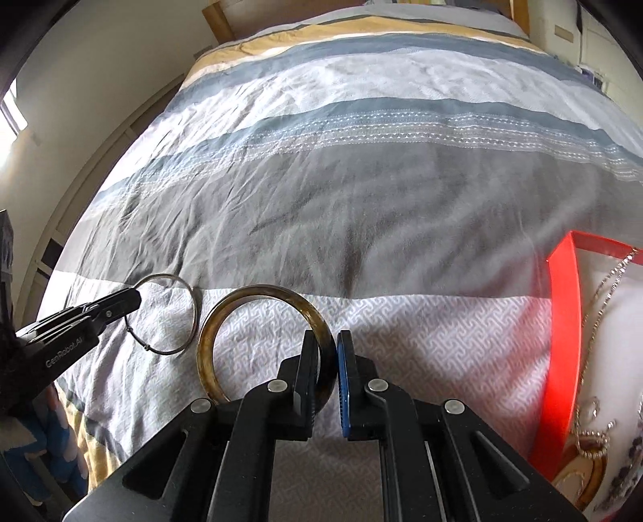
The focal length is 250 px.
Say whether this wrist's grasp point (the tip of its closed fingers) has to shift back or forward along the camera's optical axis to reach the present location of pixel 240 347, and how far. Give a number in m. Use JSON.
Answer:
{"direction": "forward", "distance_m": 0.024}

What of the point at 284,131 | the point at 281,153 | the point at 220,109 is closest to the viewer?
the point at 281,153

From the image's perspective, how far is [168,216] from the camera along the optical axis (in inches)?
10.17

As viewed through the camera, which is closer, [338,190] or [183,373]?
[183,373]

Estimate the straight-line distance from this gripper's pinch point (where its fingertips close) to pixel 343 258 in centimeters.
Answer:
5.9

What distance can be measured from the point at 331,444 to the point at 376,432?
7.1 cm

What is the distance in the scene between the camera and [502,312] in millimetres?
121

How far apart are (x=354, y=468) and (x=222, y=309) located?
115 mm

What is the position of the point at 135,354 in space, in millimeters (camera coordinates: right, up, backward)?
(-185, -78, -177)

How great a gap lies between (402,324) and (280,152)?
216 mm

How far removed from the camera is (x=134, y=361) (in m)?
0.17

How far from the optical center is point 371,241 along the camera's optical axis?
0.17 m

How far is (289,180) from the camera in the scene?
215mm

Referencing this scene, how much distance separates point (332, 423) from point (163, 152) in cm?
54.2

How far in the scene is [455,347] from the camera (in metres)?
0.12

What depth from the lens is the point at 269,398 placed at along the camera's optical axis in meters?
0.07

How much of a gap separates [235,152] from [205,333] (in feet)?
0.83

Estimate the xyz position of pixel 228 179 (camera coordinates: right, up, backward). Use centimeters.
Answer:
(-11.2, 10.7, -25.0)

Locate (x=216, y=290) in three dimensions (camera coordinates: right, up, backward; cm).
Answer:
(-8.7, -1.2, -18.1)

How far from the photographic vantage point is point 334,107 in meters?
0.27

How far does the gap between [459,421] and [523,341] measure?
0.311 feet

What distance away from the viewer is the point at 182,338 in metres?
0.17

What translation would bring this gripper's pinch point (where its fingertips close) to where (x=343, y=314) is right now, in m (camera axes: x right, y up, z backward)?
(0.008, 0.013, -0.018)

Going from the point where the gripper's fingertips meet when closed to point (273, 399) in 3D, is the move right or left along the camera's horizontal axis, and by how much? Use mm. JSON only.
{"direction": "left", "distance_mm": 19}

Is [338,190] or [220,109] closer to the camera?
[338,190]

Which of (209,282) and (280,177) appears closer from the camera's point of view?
(209,282)

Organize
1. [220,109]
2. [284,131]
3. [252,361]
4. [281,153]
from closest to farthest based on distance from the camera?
[252,361], [281,153], [284,131], [220,109]
